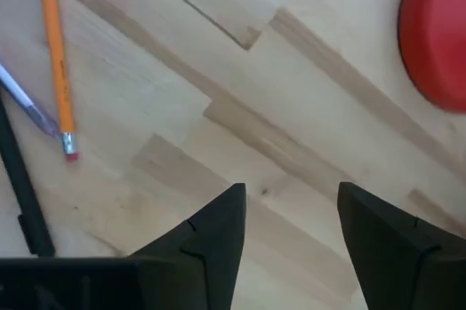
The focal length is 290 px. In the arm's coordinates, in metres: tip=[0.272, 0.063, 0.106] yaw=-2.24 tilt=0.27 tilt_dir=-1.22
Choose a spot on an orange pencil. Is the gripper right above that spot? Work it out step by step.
Orange pencil: pixel (51, 4)
Where the gripper would land: (263, 154)
Gap right in the picture: about -0.142 m
Gap up in the picture: about 0.104 m
Picture right, in the arm's axes = (cos(yaw), sin(yaw)) = (cos(-2.24), sin(-2.24)) = (-0.620, -0.784)
Picture up, in the arm's axes = (-sin(yaw), cos(yaw)) = (0.784, -0.620)
Move = gap right * picture right + gap up * picture up = -0.142 * (-0.620, -0.784) + 0.104 * (0.784, -0.620) = (0.170, 0.047) m
New position = tip + move = (0.272, 0.063) + (0.170, 0.047) = (0.442, 0.110) m
Length of the move = sqrt(0.170^2 + 0.047^2) = 0.176 m
Lined up (within 0.02 m)? 0.176 >= 0.02, so no
